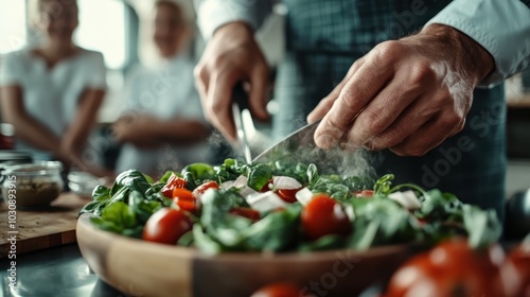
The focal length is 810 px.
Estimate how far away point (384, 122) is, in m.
0.749
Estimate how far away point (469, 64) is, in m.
0.806
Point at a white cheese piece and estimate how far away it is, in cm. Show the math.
Location: (265, 202)
Edge pixels: (247, 201), (286, 203)
Span in the image = √((286 − 247)² + (203 − 201)²) = 39 px
Actual span ≈ 3.0 cm
Distance from the camera = focal length × actual span / span in the image = 810 × 3.0 / 39 = 62.3 cm
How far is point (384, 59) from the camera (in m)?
0.734
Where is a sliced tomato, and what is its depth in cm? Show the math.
Location: (166, 226)
Edge pixels: (142, 233), (189, 219)
Span in the image = √((189 − 142)² + (233 − 219)²) = 49 px
Actual span ≈ 3.5 cm
Distance from the camera = focal length × actual span / span in the image = 810 × 3.5 / 49 = 57.9 cm
